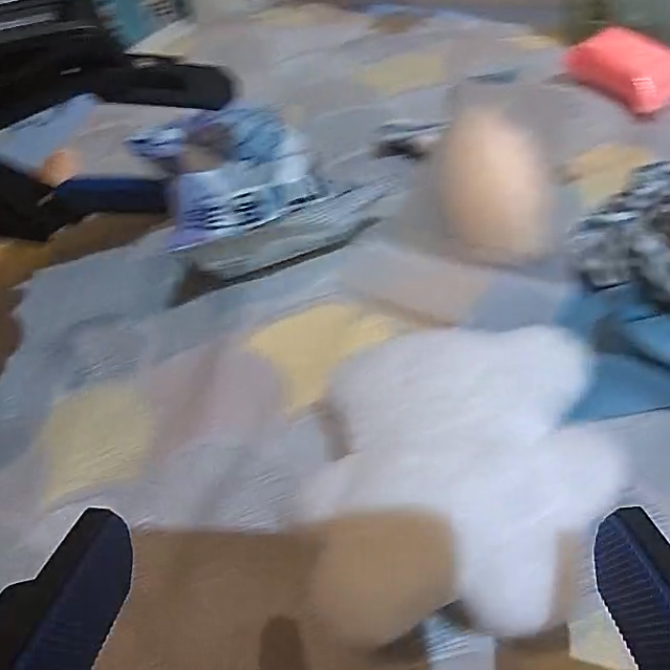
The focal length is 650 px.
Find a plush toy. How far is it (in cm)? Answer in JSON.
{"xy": [465, 493], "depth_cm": 14.8}
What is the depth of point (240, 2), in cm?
47.7
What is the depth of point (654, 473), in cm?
16.4
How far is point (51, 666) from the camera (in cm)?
7.5
